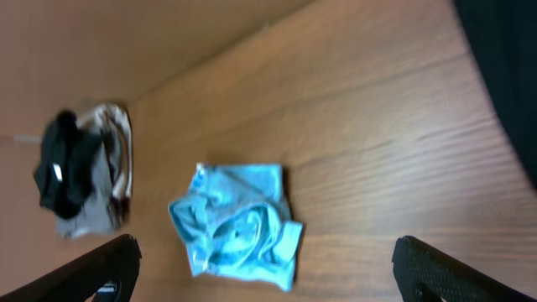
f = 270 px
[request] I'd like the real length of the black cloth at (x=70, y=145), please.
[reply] 19.9 cm.
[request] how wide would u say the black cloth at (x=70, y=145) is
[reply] 12.2 cm.
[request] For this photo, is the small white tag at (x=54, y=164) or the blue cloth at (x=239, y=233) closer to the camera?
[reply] The blue cloth.
